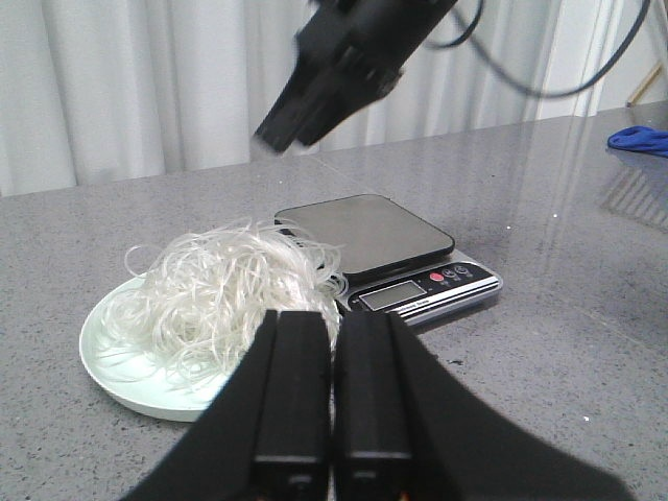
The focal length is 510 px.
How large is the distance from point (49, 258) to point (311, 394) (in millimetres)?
491

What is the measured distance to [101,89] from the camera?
2.137ft

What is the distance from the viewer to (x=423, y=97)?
0.932 metres

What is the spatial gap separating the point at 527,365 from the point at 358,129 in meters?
0.575

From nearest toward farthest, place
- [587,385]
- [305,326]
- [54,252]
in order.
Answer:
[305,326] → [587,385] → [54,252]

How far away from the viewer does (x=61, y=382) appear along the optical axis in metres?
0.344

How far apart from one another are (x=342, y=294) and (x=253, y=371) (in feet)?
1.068

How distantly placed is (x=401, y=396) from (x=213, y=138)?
70.1cm

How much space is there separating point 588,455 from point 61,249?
48.2 centimetres

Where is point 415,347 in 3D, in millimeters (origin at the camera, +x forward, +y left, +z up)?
(98, -16, -23)

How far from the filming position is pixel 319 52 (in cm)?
31.5

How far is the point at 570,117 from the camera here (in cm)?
113.5

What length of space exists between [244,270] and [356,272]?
104mm

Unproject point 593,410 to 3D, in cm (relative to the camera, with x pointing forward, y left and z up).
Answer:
(34.0, -17.0, -12.1)

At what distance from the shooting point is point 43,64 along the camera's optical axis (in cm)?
59.4

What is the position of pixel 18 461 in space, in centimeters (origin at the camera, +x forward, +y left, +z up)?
(28.7, 17.7, -13.1)

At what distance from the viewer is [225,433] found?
73 millimetres

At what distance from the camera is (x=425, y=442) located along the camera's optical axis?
71 millimetres

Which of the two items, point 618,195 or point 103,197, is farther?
point 618,195

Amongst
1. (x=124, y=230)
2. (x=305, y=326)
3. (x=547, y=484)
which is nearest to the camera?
(x=547, y=484)

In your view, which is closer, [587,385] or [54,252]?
[587,385]

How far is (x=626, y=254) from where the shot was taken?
548 millimetres

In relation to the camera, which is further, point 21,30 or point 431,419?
point 21,30
